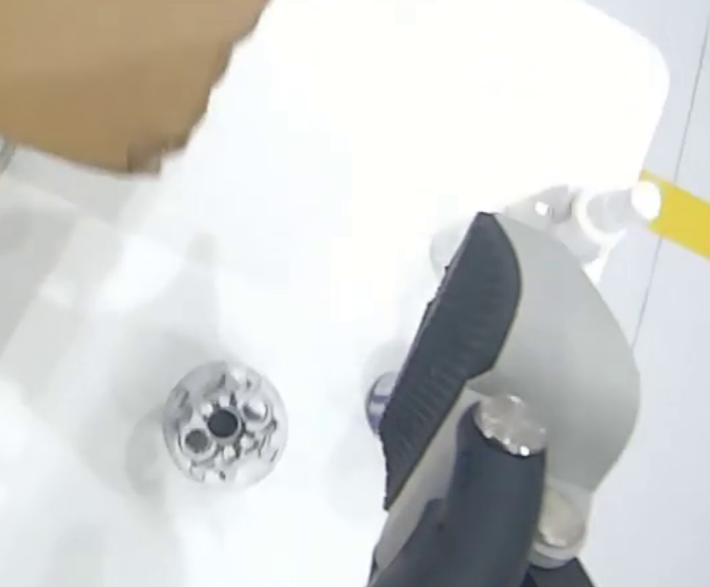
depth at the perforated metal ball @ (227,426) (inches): 11.9
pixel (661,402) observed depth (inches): 45.0
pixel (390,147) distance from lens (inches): 15.7
